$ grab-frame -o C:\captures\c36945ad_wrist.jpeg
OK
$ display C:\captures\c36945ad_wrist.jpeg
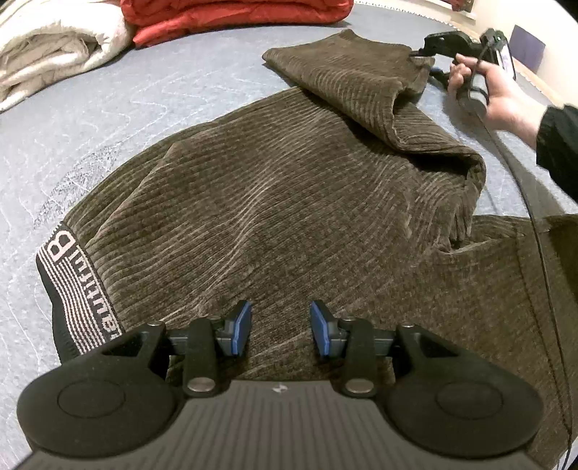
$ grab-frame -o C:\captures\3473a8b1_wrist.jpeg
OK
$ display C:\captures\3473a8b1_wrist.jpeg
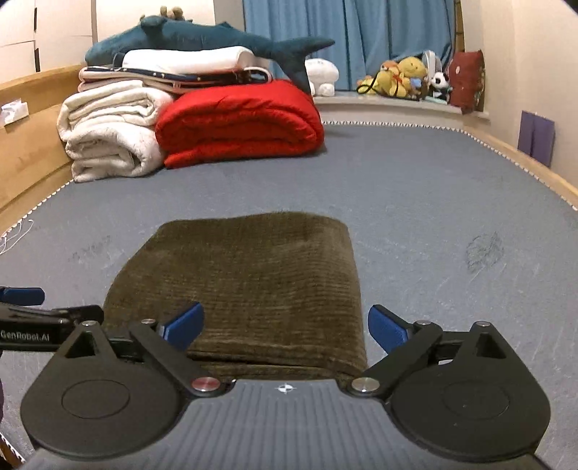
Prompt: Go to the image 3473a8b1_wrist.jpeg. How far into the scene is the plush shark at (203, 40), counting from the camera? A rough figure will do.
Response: 83 centimeters

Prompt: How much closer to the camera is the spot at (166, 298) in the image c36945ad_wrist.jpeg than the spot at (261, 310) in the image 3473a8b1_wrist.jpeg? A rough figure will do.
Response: 12 centimeters

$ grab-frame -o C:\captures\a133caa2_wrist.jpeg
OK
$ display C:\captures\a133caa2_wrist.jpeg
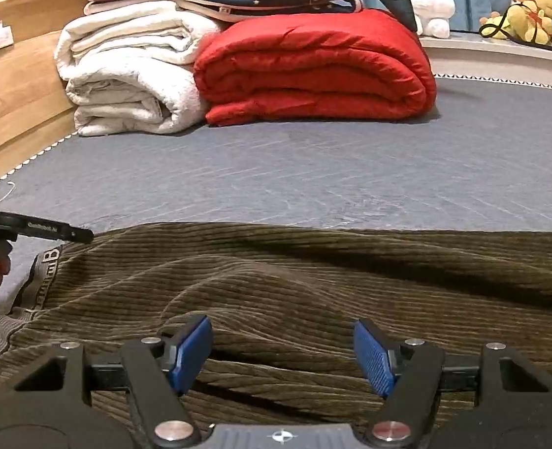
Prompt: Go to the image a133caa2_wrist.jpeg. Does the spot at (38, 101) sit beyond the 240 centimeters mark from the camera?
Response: no

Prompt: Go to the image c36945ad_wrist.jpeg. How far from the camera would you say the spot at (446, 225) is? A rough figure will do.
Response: 19 centimeters

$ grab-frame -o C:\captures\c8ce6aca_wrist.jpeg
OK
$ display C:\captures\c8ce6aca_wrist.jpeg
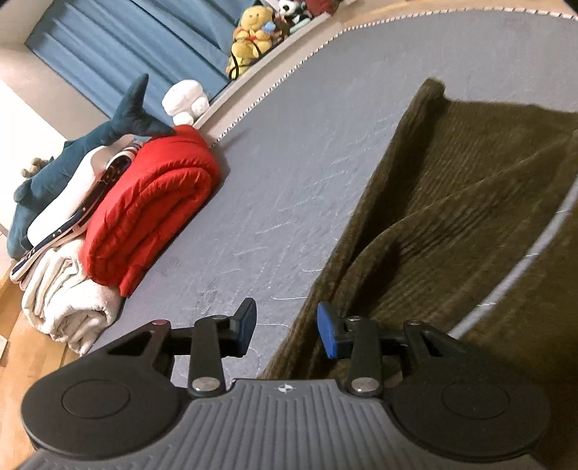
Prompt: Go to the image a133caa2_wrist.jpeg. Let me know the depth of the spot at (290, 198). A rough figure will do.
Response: 54 centimeters

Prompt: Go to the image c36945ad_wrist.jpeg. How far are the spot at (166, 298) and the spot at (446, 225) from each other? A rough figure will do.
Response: 21 centimeters

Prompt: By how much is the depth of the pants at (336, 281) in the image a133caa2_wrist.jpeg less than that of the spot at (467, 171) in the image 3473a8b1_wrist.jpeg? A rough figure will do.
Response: 37 centimeters

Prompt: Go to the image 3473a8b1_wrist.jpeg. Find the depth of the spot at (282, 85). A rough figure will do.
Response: 86 centimeters

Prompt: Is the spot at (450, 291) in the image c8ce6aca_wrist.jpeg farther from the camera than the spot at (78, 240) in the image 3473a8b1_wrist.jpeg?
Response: no

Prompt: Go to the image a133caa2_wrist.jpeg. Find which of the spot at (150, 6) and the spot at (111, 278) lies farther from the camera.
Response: the spot at (150, 6)

